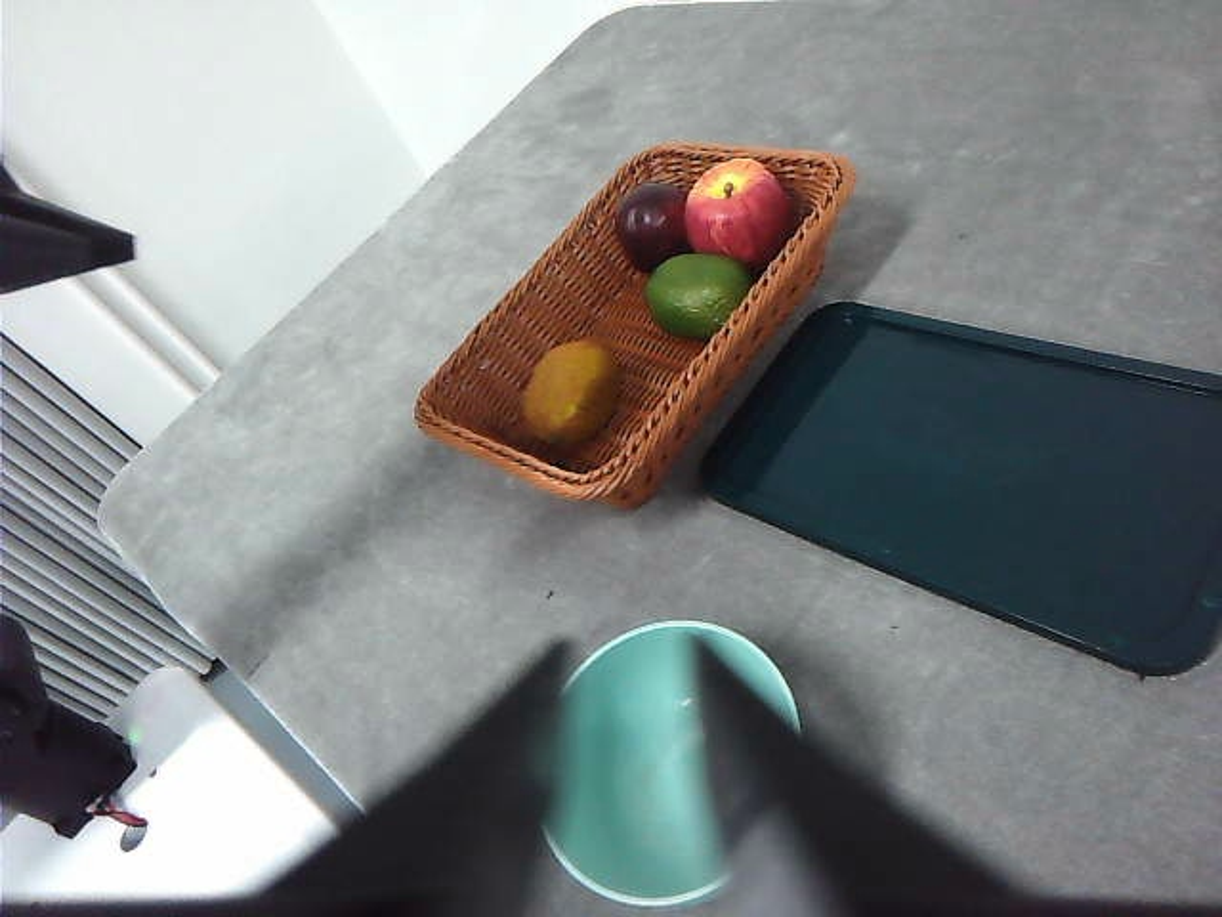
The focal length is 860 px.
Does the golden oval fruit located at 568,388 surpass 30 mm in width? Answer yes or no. yes
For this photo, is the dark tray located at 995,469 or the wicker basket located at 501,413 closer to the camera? the dark tray
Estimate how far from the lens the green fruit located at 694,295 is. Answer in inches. 21.2 in
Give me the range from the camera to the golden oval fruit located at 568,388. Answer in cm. 53.4 cm
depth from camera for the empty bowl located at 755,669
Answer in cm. 38.7 cm
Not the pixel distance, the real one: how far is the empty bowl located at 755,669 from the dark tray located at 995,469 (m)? 0.169 m
